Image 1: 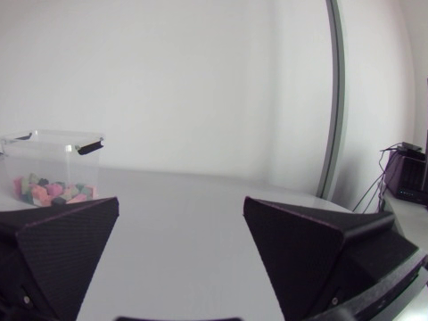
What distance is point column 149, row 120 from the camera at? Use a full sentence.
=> Measured from the camera, point column 149, row 120 is 74.4 cm away.
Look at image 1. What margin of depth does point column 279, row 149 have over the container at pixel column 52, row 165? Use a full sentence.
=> The extra depth of point column 279, row 149 over the container at pixel column 52, row 165 is 54.4 cm.
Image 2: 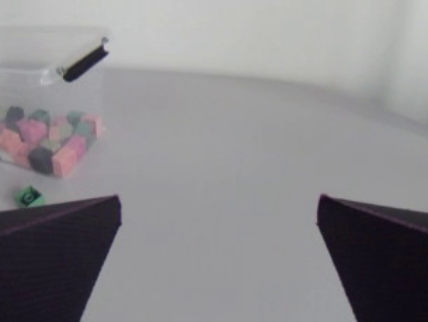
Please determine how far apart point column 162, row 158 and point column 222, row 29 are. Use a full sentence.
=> Point column 162, row 158 and point column 222, row 29 sit about 36.7 cm from each other.
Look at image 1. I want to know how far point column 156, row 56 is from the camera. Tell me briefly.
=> The depth of point column 156, row 56 is 68.5 cm.
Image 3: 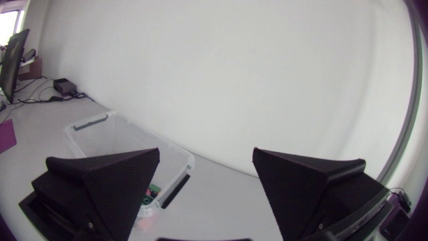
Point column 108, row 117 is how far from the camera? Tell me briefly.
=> Point column 108, row 117 sits 36.7 cm from the camera.
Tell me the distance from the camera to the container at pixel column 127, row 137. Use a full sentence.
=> In this image, the depth of the container at pixel column 127, row 137 is roughly 37.7 cm.
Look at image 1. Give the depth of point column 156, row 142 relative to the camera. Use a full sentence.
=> From where the picture was taken, point column 156, row 142 is about 77.0 cm away.
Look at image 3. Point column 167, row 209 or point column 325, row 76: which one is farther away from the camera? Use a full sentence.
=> Of point column 167, row 209 and point column 325, row 76, the camera is farther from point column 325, row 76.
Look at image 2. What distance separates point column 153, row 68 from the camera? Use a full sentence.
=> Along the camera's viewing axis, point column 153, row 68 is 75.8 cm out.
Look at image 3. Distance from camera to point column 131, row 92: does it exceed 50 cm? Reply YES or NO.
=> YES
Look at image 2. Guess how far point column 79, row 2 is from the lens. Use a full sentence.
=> The range from the camera to point column 79, row 2 is 65.8 cm.
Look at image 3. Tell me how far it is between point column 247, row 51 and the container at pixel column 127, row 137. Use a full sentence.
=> The estimated distance from the container at pixel column 127, row 137 to point column 247, row 51 is 47.1 cm.
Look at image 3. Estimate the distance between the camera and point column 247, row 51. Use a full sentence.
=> In camera coordinates, point column 247, row 51 has a depth of 48.5 cm.
